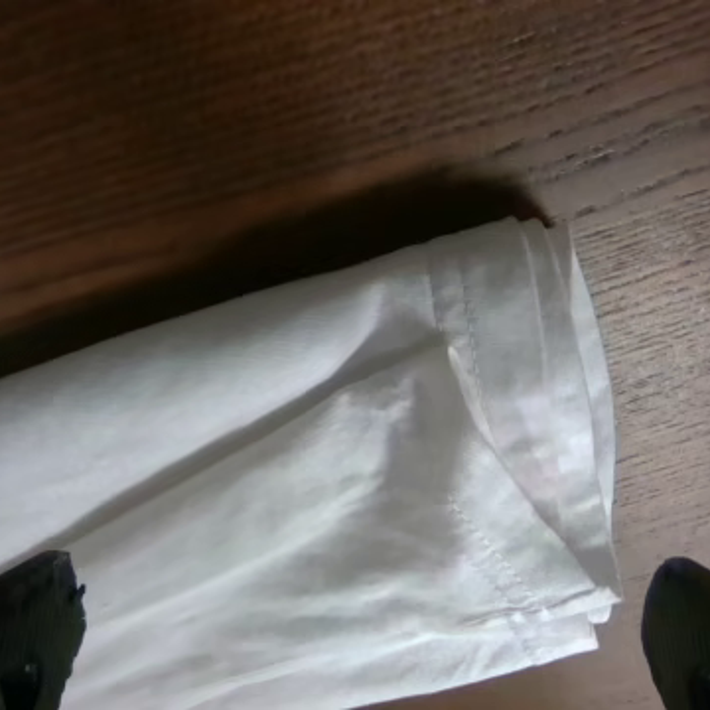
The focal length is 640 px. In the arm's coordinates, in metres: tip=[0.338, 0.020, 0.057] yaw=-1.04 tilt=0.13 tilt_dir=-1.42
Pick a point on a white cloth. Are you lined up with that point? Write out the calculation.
White cloth: pixel (310, 464)
Spot straight below the gripper: (336, 417)
Error right in the image ≈ -0.006 m
Error up in the image ≈ -0.012 m
Image right, in the arm's axes = (cos(yaw), sin(yaw)) = (cos(-1.04), sin(-1.04)) = (0.506, -0.862)
Image up, in the arm's axes = (-sin(yaw), cos(yaw)) = (0.862, 0.506)
Move = error right · image right + error up · image up = -0.006 · (0.506, -0.862) + (-0.012) · (0.862, 0.506) = (-0.013, -0.001) m
New position = tip + move = (0.338, 0.020) + (-0.013, -0.001) = (0.325, 0.019) m
Distance to move = √((-0.013)² + (-0.001)²) = 0.013 m
Lined up (within 0.02 m)? 0.013 < 0.02, so yes
